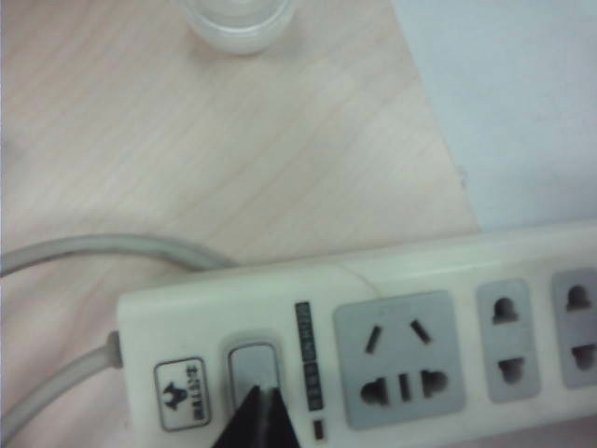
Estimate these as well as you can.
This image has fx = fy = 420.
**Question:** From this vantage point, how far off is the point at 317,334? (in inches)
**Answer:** 4.5 inches

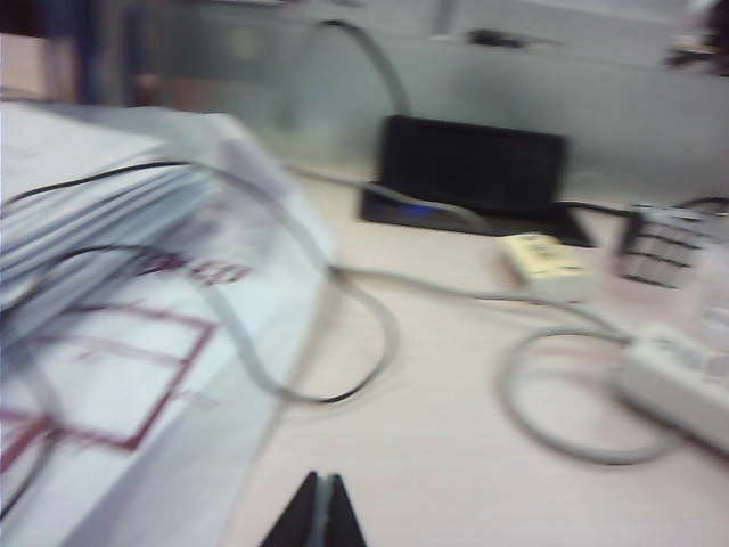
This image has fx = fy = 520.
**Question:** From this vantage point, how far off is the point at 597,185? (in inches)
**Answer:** 26.6 inches

